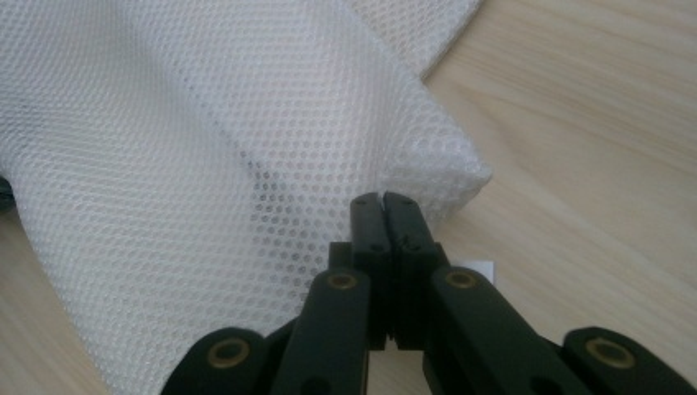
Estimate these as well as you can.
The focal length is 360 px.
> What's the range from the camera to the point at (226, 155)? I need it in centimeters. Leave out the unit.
12.7
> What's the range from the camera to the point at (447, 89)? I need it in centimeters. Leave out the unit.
13.9
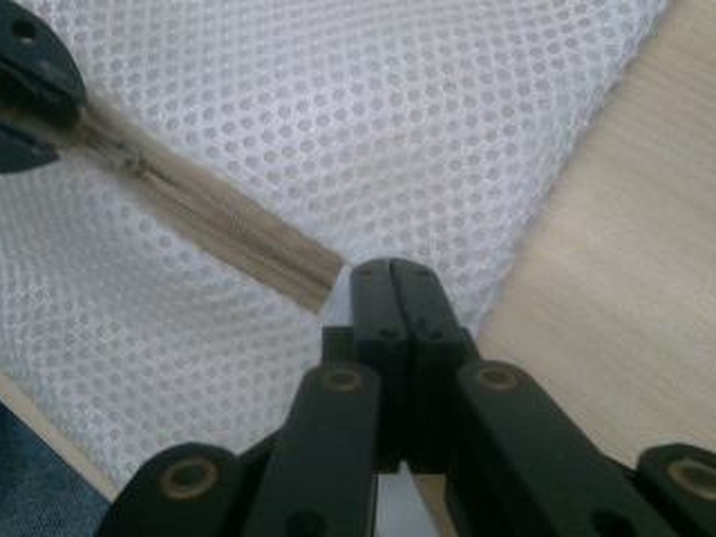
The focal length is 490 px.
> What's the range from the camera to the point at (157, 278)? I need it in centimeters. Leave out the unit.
11.4
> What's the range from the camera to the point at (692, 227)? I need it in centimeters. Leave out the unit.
10.8
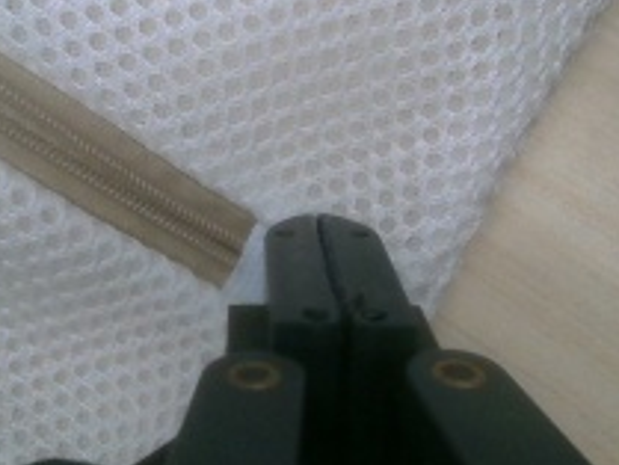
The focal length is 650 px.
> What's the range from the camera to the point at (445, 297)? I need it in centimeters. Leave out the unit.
11.4
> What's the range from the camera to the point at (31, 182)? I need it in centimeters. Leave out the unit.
10.8
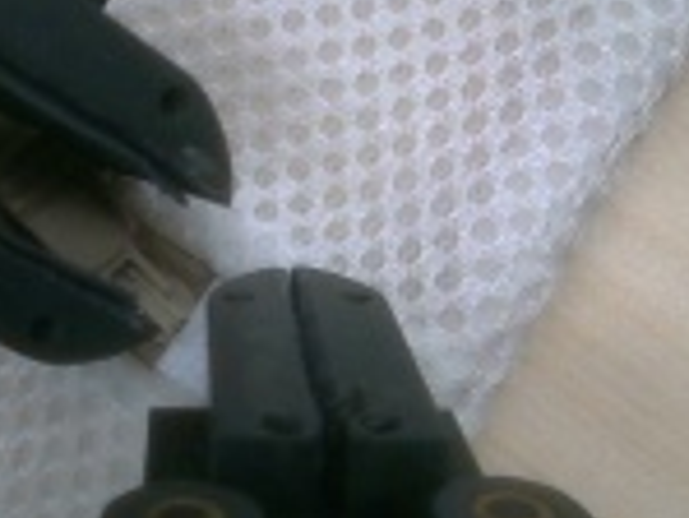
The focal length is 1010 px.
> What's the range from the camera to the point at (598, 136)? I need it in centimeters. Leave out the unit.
11.2
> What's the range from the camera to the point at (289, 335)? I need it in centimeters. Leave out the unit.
8.1
